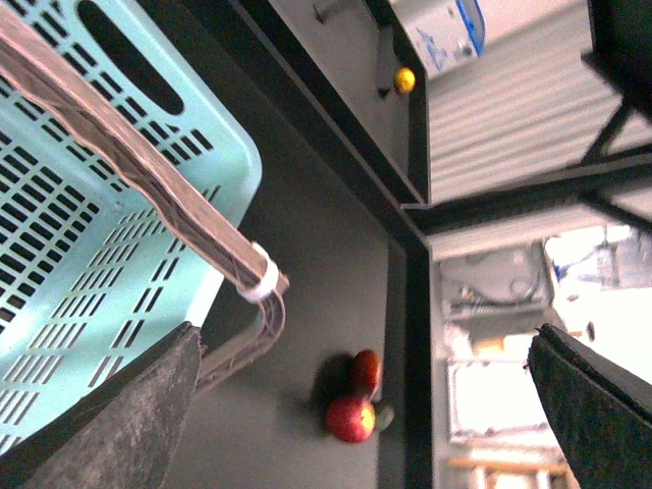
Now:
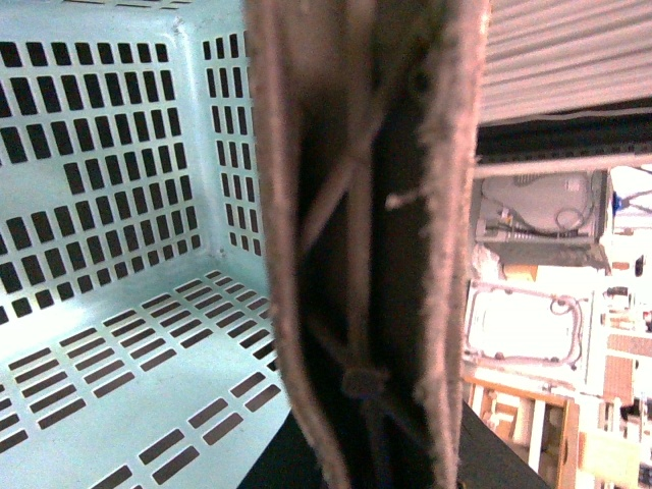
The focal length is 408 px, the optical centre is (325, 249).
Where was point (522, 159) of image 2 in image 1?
[486, 221]
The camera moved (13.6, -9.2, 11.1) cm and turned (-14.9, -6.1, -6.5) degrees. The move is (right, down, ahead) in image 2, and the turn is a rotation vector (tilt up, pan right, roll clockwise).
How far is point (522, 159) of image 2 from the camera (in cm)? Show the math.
In image 1: (486, 221)
Lens distortion: small
With the camera's turn undone = (486, 221) rotated by (14.9, 6.1, 6.5) degrees = (557, 129)
Disparity in x = 557 - 522 = 35 px
Pixels from centre = 557 - 325 = 232 px
Depth = (focal length * move right - pixels from centre * move ahead) / disparity = (408 * 13.6 - 232 * 11.1) / 35 = (5548.8 - 2575.2) / 35 = 2973.6 / 35 = 85.0 cm
